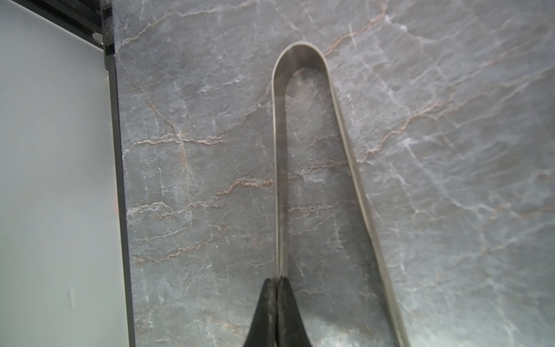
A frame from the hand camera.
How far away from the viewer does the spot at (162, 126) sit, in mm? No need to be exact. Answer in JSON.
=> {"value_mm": 124}
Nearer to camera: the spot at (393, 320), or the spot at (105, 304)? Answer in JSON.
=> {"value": "spot at (393, 320)"}
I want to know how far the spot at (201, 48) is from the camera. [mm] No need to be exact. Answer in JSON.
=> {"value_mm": 115}
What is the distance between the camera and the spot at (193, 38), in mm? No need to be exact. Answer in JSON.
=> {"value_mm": 117}
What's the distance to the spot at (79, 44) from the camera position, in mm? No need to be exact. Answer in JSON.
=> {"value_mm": 178}
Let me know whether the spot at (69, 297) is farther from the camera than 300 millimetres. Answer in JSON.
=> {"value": false}
